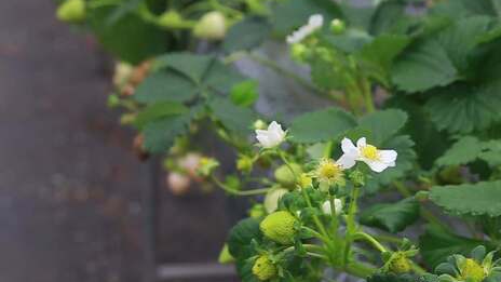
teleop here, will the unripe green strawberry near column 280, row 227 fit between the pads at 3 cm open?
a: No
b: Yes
b
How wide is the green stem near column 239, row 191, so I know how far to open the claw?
0.3 cm
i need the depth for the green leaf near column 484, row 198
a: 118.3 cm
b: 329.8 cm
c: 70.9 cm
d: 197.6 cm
c
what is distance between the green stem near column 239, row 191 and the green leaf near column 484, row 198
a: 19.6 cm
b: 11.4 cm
a
